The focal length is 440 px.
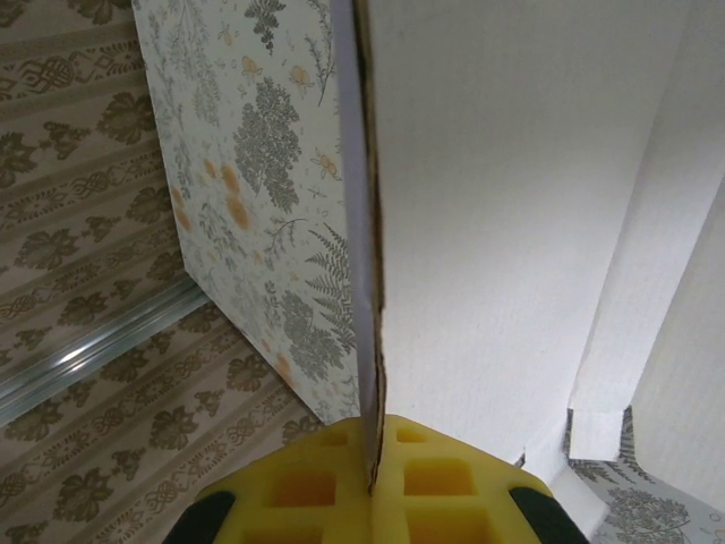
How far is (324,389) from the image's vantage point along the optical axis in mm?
565

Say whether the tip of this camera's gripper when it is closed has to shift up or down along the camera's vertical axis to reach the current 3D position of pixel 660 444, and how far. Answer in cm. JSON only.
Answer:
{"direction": "down", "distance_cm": 5.9}

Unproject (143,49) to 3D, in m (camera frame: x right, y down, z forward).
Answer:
(-0.223, -0.222, 0.437)

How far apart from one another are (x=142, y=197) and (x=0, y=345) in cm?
27.2

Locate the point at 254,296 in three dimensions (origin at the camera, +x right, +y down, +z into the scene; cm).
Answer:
(-14.4, 3.2, 57.2)

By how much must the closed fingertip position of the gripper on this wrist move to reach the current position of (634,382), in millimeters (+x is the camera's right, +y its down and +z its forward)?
(138, 22, 133)

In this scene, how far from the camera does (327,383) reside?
546 millimetres

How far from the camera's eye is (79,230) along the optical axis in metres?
0.555

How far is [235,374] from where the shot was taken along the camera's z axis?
2.418 ft

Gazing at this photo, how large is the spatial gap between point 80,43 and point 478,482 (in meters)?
0.516

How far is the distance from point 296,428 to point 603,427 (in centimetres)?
55.0

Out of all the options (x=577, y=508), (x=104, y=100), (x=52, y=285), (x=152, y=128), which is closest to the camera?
(x=577, y=508)

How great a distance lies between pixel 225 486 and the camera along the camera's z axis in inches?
2.55

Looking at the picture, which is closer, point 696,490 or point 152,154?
point 696,490

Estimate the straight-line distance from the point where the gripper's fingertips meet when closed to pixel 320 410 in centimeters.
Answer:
55.6

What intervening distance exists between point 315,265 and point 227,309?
331mm

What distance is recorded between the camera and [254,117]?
360 mm

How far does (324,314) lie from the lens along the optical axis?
17.95 inches

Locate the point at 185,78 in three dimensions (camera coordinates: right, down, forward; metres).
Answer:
(-0.168, -0.179, 0.407)

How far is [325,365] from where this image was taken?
0.522 m

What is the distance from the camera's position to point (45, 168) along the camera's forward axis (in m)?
0.470

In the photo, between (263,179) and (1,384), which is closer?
(263,179)

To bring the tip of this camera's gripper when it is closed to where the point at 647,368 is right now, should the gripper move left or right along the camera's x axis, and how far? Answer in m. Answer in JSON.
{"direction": "right", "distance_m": 0.140}

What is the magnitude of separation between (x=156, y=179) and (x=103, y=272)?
163 millimetres

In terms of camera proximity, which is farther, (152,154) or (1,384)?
(1,384)

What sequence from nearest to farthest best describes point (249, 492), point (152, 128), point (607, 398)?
point (249, 492)
point (607, 398)
point (152, 128)

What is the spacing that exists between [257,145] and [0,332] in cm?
46.7
